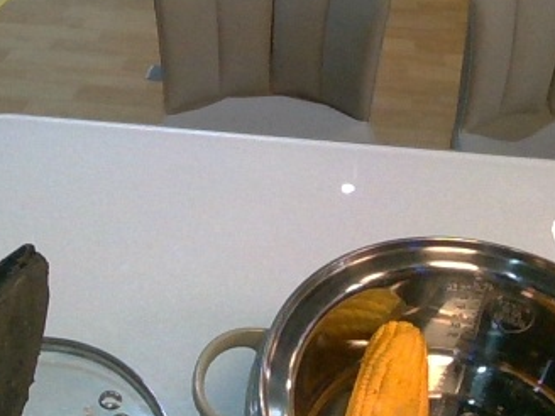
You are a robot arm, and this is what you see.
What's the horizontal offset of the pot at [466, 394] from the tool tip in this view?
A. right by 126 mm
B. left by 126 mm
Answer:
A
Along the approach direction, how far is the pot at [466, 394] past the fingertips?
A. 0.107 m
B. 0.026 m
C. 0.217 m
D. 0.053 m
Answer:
C
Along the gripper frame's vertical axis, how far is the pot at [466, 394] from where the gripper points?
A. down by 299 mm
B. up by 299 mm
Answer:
A
